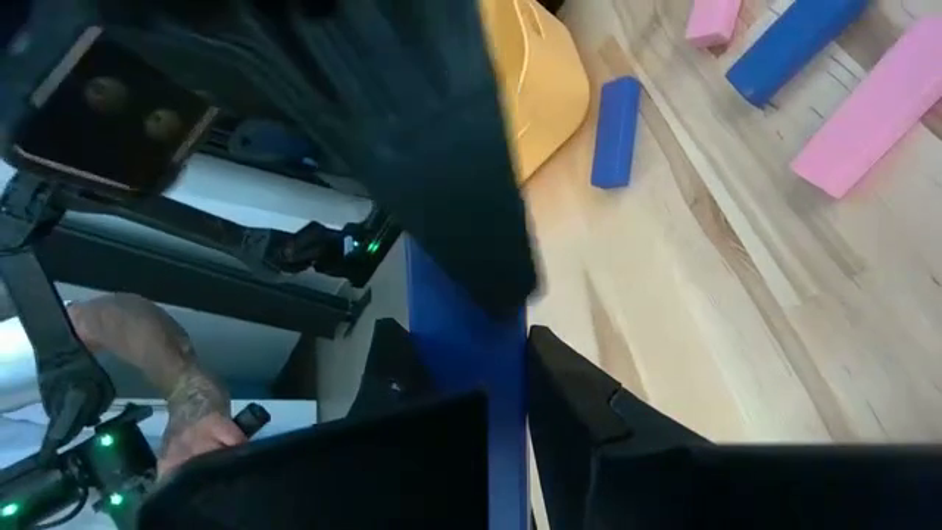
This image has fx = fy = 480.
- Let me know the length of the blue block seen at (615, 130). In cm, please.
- 7.8 cm
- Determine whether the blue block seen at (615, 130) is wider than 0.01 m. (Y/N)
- Y
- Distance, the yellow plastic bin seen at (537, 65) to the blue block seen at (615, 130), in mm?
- 71 mm
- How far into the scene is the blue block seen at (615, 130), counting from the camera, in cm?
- 33.8 cm
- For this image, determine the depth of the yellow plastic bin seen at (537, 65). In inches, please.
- 13.1 in
